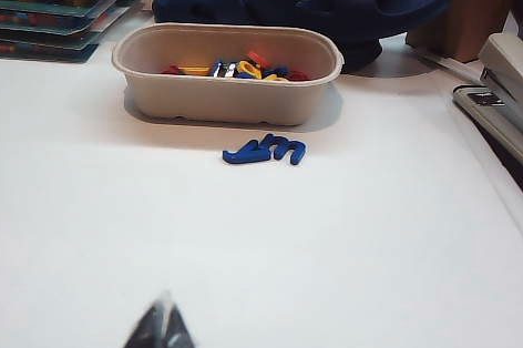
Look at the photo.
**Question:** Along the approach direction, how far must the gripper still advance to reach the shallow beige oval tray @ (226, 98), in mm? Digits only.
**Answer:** 286

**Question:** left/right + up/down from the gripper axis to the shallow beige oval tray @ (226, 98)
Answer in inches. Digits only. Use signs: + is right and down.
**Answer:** (0.6, 4.3)

